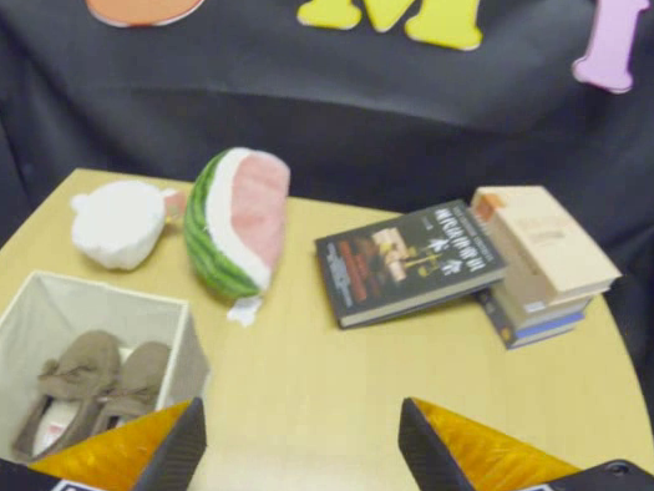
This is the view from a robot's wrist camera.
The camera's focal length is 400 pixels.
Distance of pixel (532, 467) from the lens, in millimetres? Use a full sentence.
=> The estimated depth of pixel (532, 467) from the camera is 85 millimetres.
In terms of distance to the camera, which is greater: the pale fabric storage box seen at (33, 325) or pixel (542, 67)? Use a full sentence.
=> Depth comparison of the pale fabric storage box seen at (33, 325) and pixel (542, 67): the farther is pixel (542, 67).
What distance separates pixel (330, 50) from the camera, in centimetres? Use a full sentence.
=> The camera is separated from pixel (330, 50) by 70.0 centimetres.
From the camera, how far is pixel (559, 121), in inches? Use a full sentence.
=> The camera sees pixel (559, 121) at a depth of 29.5 inches.
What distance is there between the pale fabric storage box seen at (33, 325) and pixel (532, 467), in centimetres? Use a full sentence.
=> The vector from the pale fabric storage box seen at (33, 325) to pixel (532, 467) has a length of 47.0 centimetres.
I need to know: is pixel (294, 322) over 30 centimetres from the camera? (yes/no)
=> Yes.
